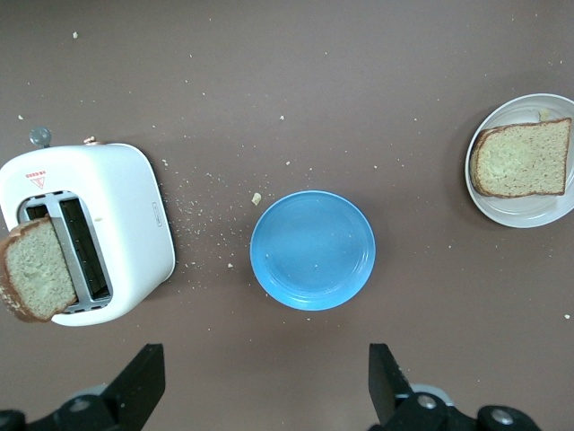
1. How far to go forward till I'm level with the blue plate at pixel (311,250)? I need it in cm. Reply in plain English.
In the gripper's forward direction, the gap from the tips to the blue plate at pixel (311,250) measures 40.1 cm.
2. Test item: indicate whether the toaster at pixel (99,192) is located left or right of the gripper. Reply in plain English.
In this image, the toaster at pixel (99,192) sits on the gripper's left.
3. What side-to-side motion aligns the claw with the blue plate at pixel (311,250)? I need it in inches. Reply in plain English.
Measured sideways from the fingers, the position of the blue plate at pixel (311,250) is 1.8 in to the right.
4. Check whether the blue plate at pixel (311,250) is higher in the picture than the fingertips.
Yes.
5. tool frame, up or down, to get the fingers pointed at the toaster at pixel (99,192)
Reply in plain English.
To aim directly at the toaster at pixel (99,192), the end effector must shift, in its own frame, up.
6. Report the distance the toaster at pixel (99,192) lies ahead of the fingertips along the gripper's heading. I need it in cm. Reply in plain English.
Along the gripper's pointing direction, the toaster at pixel (99,192) lies ahead of the fingertips by 24.3 cm.
